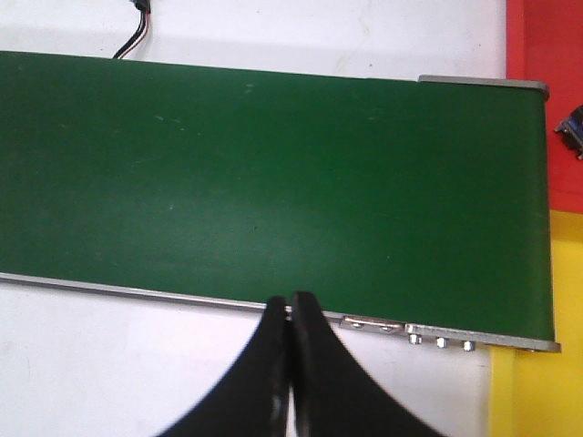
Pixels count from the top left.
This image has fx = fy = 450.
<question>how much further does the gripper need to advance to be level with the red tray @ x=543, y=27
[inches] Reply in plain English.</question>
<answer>Close to 12 inches.</answer>
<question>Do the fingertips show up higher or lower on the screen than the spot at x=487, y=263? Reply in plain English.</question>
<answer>In the image, the fingertips appear lower than the spot at x=487, y=263.</answer>
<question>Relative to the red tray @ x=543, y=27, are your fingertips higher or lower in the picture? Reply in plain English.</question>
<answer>In the picture, the fingertips appear lower than the red tray @ x=543, y=27.</answer>
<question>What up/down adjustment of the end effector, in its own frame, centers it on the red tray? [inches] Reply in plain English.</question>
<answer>Just 3 inches up.</answer>
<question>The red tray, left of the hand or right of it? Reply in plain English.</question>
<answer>Easy: right.</answer>
